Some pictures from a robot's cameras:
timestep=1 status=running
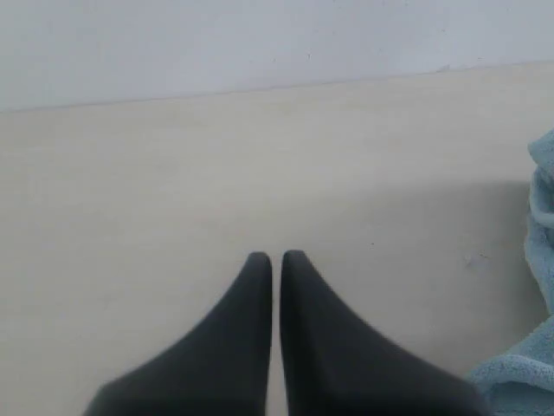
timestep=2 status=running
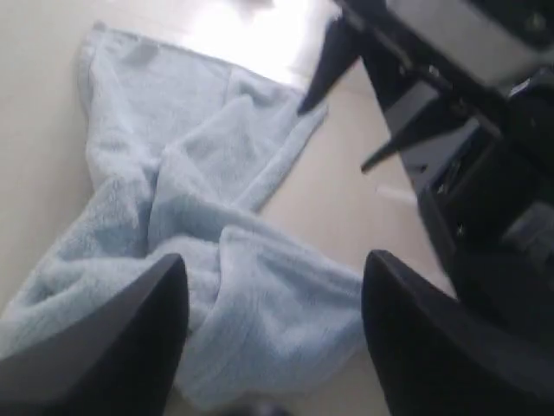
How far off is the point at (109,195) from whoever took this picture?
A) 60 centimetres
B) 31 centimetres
B) 31 centimetres
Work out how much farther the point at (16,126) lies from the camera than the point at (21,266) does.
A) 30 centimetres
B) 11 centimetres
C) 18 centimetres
B) 11 centimetres
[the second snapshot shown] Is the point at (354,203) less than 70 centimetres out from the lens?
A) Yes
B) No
A) Yes
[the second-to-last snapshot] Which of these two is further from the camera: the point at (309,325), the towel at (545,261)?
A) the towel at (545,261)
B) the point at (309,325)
A) the towel at (545,261)
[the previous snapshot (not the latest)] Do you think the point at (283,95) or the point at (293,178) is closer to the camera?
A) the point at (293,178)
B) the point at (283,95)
A) the point at (293,178)
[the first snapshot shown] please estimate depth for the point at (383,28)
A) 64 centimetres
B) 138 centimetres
A) 64 centimetres
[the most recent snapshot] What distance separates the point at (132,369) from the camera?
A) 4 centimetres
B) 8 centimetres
B) 8 centimetres
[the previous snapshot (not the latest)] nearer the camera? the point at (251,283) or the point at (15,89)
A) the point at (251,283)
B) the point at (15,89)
A) the point at (251,283)
